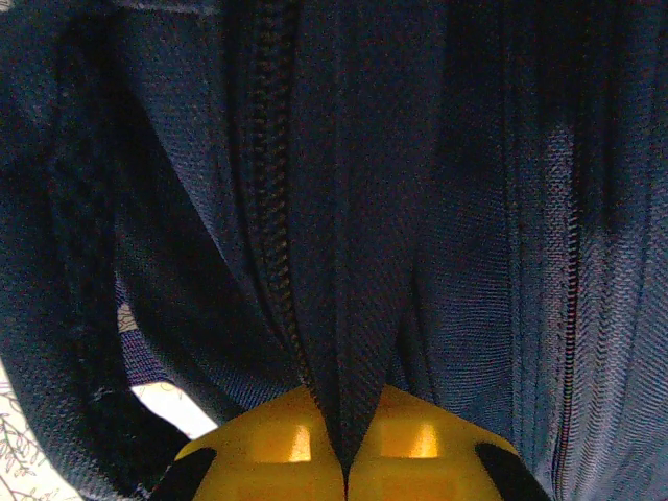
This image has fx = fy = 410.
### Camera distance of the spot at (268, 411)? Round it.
around 0.08 m

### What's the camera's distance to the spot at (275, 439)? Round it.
around 0.07 m

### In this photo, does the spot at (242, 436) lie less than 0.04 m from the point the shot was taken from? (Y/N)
N

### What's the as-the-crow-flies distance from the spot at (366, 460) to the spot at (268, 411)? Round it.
around 0.02 m

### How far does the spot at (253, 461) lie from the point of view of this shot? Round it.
around 0.06 m

